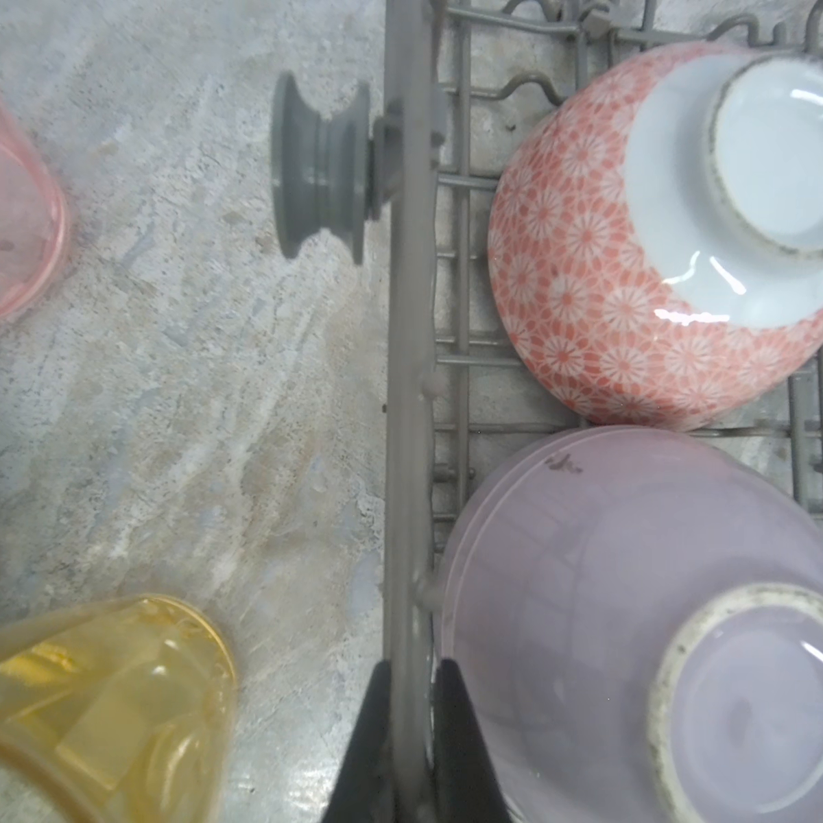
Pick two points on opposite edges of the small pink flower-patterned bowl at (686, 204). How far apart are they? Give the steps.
Actual size ≈ 9.4 cm
Edge pixels: (576, 94), (803, 361)
Size in pixels = √((803 − 576)² + (361 − 94)²) = 350 px
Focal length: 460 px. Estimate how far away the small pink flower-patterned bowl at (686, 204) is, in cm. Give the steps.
Depth = focal length × actual size ÷ size in pixels = 460 × 9.4 ÷ 350 = 12.4 cm
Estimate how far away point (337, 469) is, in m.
0.159
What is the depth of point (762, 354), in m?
0.124
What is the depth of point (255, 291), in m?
0.159
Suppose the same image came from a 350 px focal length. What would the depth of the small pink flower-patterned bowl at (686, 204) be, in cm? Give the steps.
Depth = focal length × actual size ÷ size in pixels = 350 × 9.4 ÷ 350 = 9.4 cm
